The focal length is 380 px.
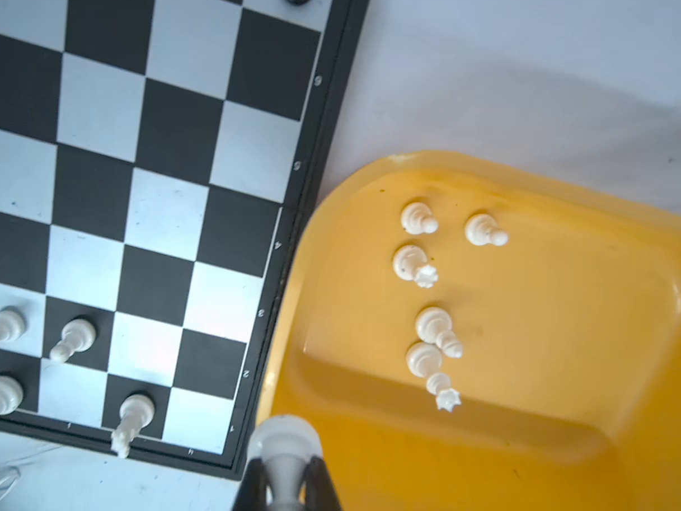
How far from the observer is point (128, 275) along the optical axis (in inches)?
6.91

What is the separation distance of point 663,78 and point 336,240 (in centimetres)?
17.9

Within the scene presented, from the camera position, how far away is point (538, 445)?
0.865ft

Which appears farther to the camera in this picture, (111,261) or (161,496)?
(161,496)

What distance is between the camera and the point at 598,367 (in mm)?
256

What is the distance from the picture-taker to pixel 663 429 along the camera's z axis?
24.7 cm

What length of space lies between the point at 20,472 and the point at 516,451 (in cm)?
32.5

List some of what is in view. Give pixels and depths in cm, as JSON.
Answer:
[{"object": "board", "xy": [84, 121], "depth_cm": 15.5}]

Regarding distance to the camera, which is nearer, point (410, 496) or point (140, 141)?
point (140, 141)

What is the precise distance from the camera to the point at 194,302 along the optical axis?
18.5 centimetres

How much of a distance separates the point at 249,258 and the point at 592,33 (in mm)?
196

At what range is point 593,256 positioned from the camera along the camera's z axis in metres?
0.234

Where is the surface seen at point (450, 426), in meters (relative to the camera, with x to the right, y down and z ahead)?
(0.067, 0.102, 0.250)

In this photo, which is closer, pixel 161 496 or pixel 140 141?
pixel 140 141

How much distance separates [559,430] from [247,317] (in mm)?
214

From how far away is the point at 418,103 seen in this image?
0.200 m

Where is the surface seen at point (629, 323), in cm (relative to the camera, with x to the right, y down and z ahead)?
(16.6, 3.8, 25.0)

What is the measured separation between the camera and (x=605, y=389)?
0.857ft
